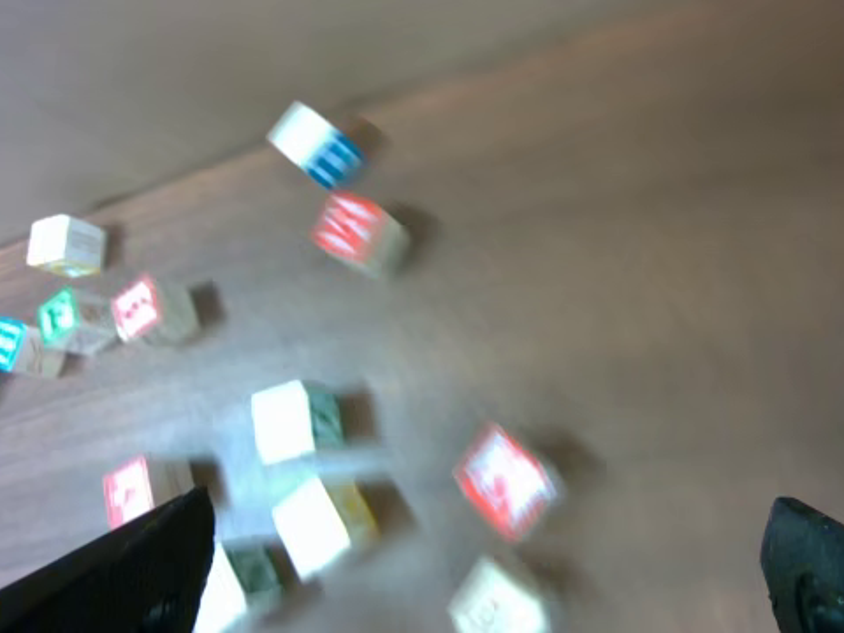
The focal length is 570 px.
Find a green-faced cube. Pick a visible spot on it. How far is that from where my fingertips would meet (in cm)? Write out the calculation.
Where the fingertips would meet: at (487, 524), depth ~ 9.5 cm
Green-faced cube: at (74, 315), depth ~ 34.1 cm
Ahead = object depth - fingertip depth = 34.1 - 9.5 = 24.6 cm
Right of the fingertips ~ -24.9 cm
Down from the fingertips ~ -3.5 cm
Straight-line distance = sqrt(ahead**2 + right**2 + down**2) = sqrt(24.6**2 + (-24.9)**2 + (-3.5)**2) = 35.2 cm
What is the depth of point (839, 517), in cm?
22.3
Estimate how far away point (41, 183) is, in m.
0.373
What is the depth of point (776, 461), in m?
0.234
